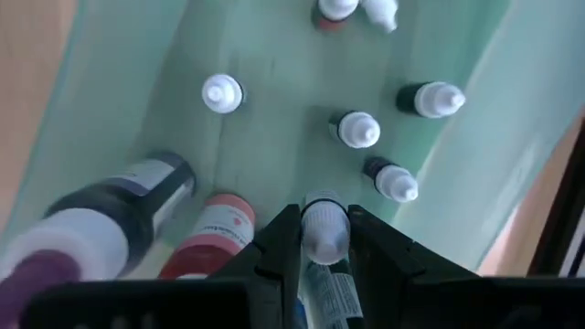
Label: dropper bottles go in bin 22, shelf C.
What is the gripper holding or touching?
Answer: It has a small white-capped bottle between its black fingers.
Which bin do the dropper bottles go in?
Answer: Bin 22
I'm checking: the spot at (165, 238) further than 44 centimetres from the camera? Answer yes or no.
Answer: No
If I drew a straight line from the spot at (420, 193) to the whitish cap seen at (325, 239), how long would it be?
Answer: 13.5 centimetres
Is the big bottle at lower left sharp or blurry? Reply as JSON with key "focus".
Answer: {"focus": "blurry"}
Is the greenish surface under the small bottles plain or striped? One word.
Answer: Plain
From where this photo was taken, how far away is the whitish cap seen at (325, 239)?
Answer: 8.8 centimetres
